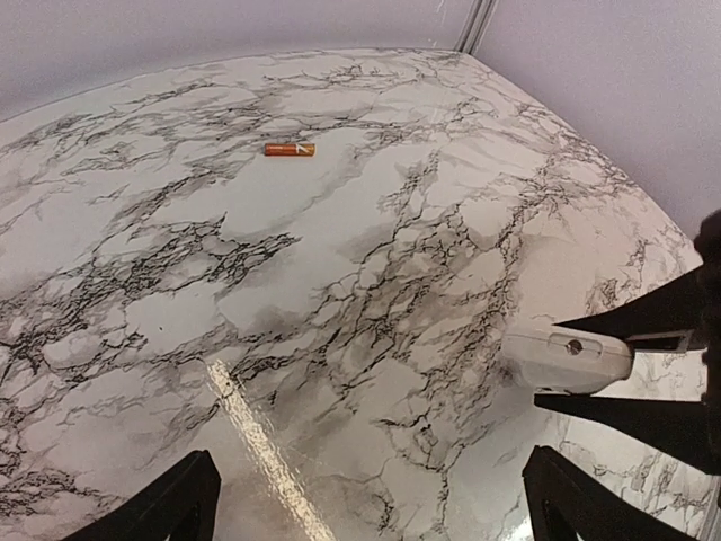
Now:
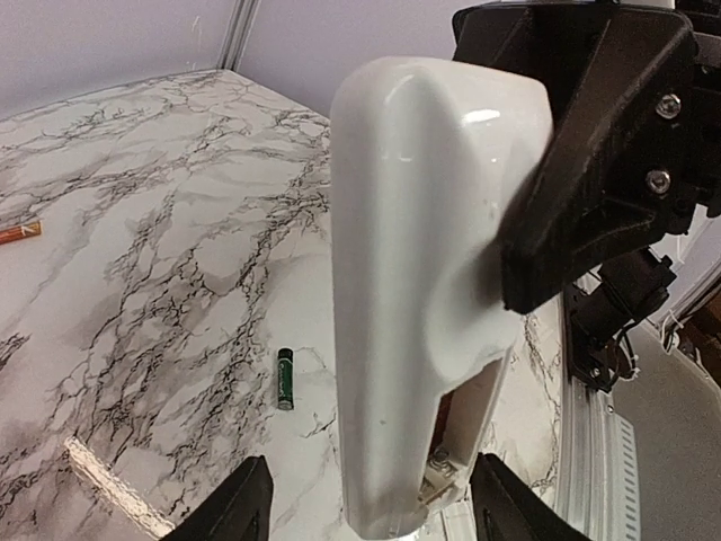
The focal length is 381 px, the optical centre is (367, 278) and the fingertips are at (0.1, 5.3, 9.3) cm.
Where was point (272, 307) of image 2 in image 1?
[524, 273]
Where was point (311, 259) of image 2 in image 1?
[555, 242]
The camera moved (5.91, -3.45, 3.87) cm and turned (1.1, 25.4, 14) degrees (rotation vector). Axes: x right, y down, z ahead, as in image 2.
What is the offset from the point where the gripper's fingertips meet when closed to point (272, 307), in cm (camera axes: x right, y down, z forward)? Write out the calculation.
Same point in image 1: (524, 273)
Lens distortion: too large to triangulate
Depth by eye ≈ 28.2 cm
Right of the camera ≈ -7.2 cm
Down from the camera ≈ 2.2 cm
Offset = (right, down, depth) − fingertips = (-7.2, 2.2, 28.2) − (0.1, 5.3, 9.3) = (-7.3, -3.1, 18.9) cm
Between the fingers? no
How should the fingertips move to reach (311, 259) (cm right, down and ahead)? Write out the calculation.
Same point in image 1: (555, 242)
Lens distortion: too large to triangulate
Depth by eye ≈ 33.8 cm
Right of the camera = (x − centre x) × depth ÷ focal length = (311 − 367) × 33.8 ÷ 381 = -5.0 cm
Down from the camera = (y − centre y) × depth ÷ focal length = (259 − 278) × 33.8 ÷ 381 = -1.7 cm
Offset = (right, down, depth) − fingertips = (-5.0, -1.7, 33.8) − (0.1, 5.3, 9.3) = (-5.1, -7.0, 24.5) cm
Between the fingers? no
